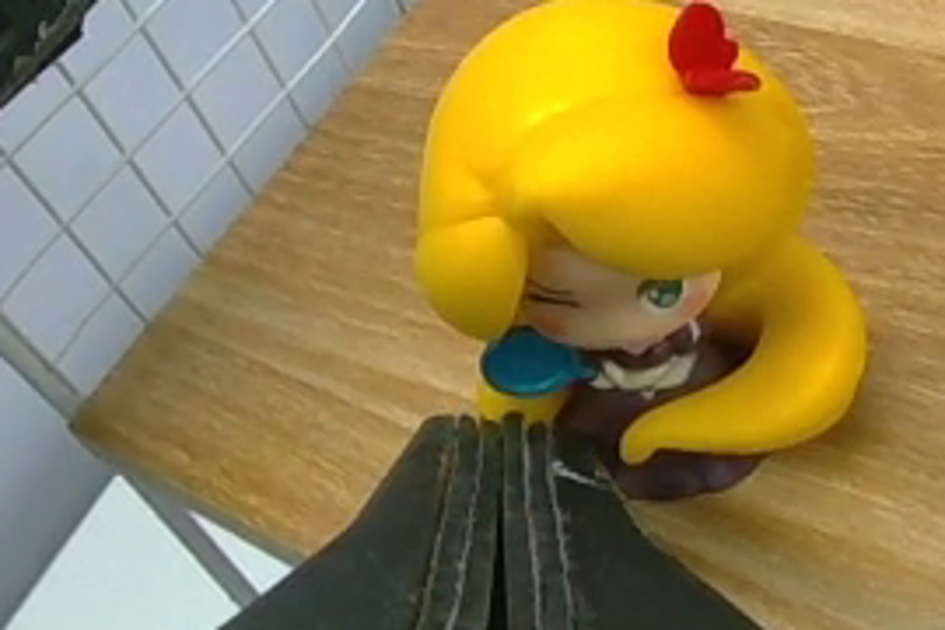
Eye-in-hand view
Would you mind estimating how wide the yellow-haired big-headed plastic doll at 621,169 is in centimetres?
3.5 cm wide.
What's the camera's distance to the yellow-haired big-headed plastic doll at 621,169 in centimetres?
Its depth is about 11.5 cm.
